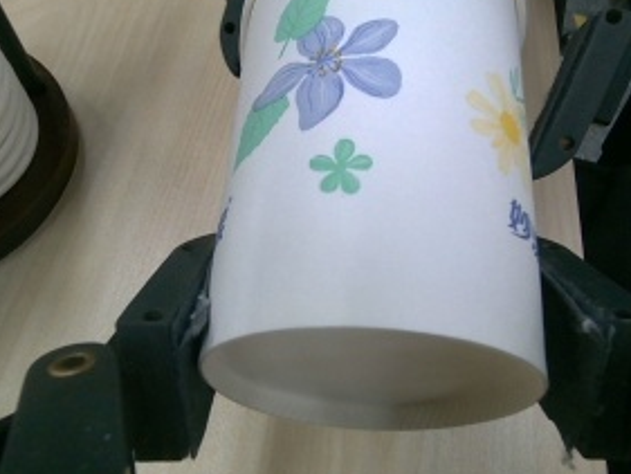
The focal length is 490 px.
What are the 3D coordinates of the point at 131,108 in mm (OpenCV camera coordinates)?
(-75, -52, 197)

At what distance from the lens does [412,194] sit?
0.062 metres

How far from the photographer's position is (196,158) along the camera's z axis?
190 mm

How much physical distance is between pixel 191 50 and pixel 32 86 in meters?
0.069

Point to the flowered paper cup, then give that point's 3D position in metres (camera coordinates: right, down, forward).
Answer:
[382,192], at (0.009, -0.006, 0.062)

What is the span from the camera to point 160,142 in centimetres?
19.1

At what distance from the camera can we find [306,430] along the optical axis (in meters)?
0.148

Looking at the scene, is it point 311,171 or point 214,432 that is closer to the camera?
point 311,171

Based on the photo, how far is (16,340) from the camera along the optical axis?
150 mm

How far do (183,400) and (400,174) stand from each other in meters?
0.044

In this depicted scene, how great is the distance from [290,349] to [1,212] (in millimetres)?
137

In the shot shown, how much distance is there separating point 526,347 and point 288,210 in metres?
0.036

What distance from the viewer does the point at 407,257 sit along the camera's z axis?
2.34 inches

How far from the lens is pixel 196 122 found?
19.8cm

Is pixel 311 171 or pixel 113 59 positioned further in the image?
pixel 113 59

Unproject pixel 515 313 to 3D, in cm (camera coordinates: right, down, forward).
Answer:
(2.6, 1.0, 6.3)

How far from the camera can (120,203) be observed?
0.580ft

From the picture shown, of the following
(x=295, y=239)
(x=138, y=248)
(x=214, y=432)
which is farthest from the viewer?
(x=138, y=248)
